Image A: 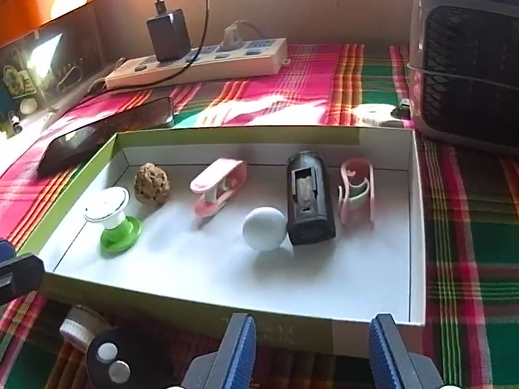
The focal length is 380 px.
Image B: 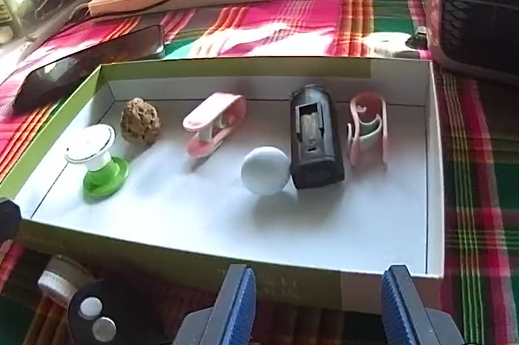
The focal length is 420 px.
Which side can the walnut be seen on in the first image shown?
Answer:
left
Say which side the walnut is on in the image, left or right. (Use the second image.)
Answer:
left
